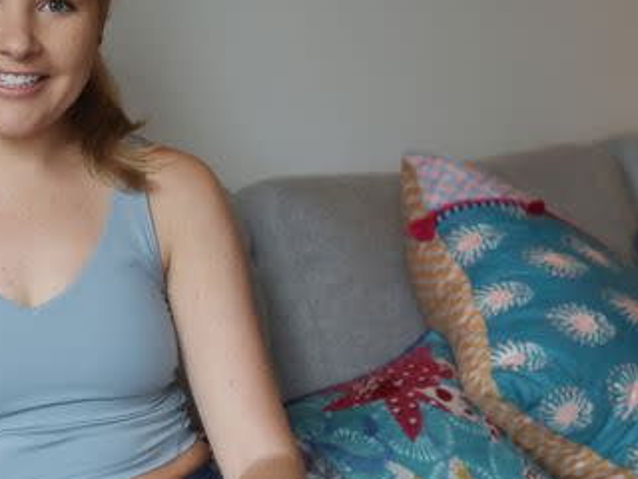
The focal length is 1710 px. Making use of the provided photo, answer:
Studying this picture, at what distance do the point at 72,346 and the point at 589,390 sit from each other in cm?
79

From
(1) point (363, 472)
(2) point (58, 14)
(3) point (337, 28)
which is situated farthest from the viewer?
(3) point (337, 28)

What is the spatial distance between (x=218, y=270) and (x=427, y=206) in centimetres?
64

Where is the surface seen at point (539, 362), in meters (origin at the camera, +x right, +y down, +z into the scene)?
(0.28, 0.16, 2.17)

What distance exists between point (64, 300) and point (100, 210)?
0.12 metres

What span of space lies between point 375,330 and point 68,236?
0.69m

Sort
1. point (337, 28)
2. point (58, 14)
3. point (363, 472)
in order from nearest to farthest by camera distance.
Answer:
point (58, 14) < point (363, 472) < point (337, 28)

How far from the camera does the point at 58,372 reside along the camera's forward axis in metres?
1.64

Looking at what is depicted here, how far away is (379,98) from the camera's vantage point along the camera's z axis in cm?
270

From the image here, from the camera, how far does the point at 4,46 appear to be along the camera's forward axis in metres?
1.62

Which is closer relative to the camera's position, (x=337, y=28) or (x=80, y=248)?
(x=80, y=248)

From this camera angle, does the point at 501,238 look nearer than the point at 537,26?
Yes

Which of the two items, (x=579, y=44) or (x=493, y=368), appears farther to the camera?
(x=579, y=44)

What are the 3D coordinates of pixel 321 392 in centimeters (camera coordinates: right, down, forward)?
(0, 19, 216)

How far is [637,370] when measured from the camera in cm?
221

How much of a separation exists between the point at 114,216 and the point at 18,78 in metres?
0.18

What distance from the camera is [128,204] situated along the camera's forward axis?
1.74 m

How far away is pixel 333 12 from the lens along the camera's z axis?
8.51 feet

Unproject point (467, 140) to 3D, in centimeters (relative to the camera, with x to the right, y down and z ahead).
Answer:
(25, -16, 287)

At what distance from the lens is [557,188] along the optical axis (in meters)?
2.69

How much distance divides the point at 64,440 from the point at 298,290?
0.62 m

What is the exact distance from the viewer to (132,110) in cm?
232

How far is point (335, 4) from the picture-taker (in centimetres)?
260
